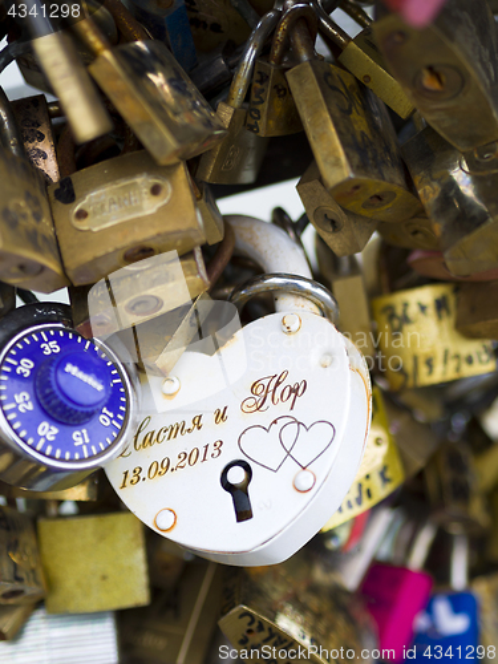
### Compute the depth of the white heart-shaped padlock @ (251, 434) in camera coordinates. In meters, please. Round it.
approximately 0.22 meters

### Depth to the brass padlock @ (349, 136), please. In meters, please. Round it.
approximately 0.20 meters

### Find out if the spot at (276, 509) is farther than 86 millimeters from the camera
yes

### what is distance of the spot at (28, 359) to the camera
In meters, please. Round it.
approximately 0.21 meters

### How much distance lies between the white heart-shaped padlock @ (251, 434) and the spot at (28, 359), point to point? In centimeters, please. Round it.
approximately 6 centimeters

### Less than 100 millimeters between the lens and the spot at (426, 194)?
no

